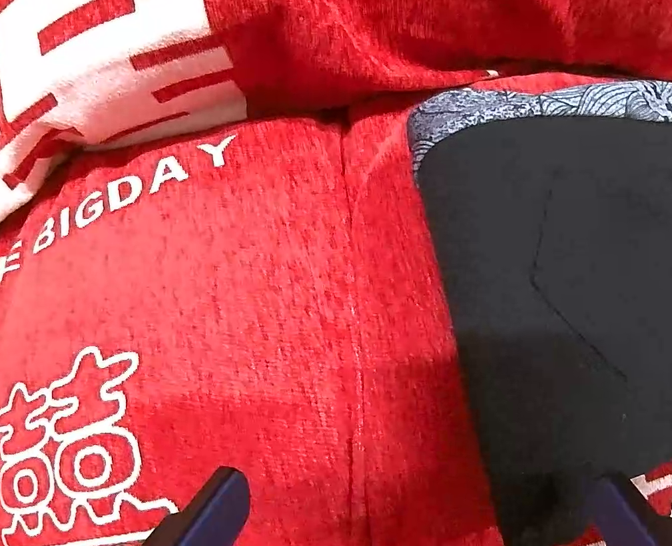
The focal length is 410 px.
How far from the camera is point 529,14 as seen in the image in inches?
8.39

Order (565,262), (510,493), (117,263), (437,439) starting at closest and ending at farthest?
(510,493) → (565,262) → (437,439) → (117,263)

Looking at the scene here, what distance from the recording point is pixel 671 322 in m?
0.12

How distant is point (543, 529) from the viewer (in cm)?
10.8

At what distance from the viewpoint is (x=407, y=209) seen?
255mm

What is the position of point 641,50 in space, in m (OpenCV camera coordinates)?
(0.218, -0.191, 0.218)

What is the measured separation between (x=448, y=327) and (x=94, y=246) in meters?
0.26

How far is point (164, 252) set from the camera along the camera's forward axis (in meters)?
0.26

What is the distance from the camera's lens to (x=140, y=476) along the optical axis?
0.659ft

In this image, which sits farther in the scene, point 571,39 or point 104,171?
point 104,171

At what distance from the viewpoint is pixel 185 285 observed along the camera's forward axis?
0.818 feet

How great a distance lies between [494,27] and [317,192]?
0.17m

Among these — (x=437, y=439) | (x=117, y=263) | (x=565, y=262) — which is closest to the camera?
(x=565, y=262)

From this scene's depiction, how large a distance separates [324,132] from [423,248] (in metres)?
0.13

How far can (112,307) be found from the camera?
0.25m

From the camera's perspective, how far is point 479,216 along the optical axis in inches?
6.23

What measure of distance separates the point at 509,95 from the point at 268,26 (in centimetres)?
14.3

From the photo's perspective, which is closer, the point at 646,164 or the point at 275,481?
the point at 646,164

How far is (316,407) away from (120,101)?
240 millimetres

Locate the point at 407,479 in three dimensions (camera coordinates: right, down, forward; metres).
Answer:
(0.035, 0.106, 0.189)

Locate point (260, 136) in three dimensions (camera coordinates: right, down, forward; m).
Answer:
(-0.059, -0.102, 0.292)

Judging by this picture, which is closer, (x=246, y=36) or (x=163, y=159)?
(x=246, y=36)

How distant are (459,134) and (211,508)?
174mm
